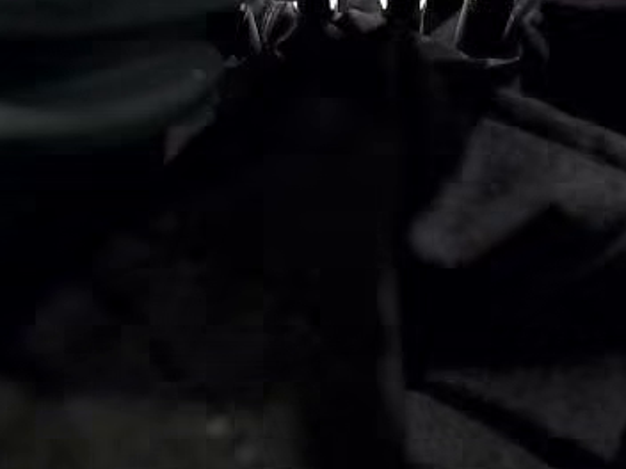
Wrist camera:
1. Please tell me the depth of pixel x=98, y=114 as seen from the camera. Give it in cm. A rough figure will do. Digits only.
6
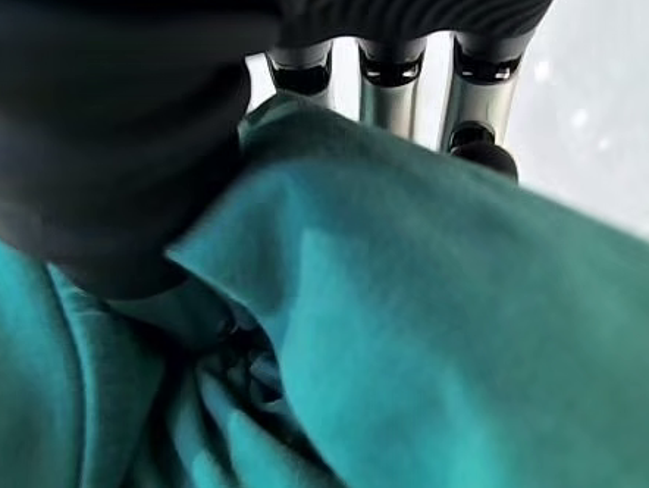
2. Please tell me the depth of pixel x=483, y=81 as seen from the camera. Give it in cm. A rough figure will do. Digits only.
10
